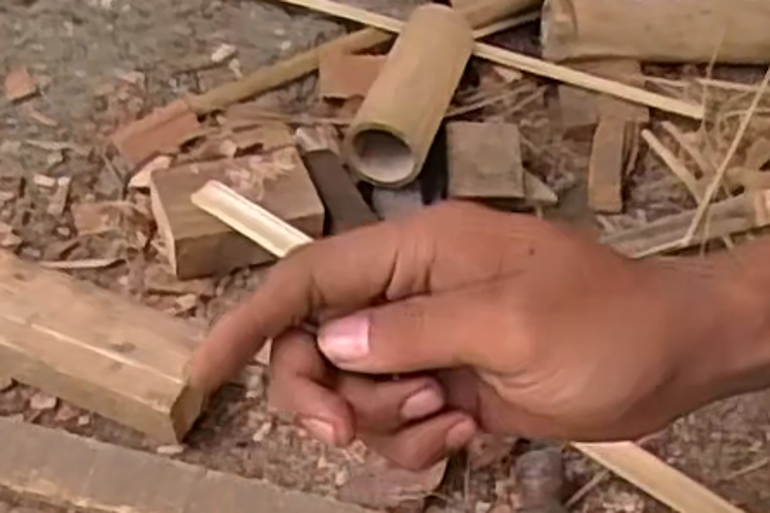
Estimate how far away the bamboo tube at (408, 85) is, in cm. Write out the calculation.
Edge pixels: (447, 6), (370, 184)
Actual size ~ 13.4 cm
Size in pixels = sqrt((447 - 370)**2 + (184 - 6)**2) = 194 px
Focal length ~ 1040 px
Depth = focal length * actual size / size in pixels = 1040 * 13.4 / 194 = 71.8 cm
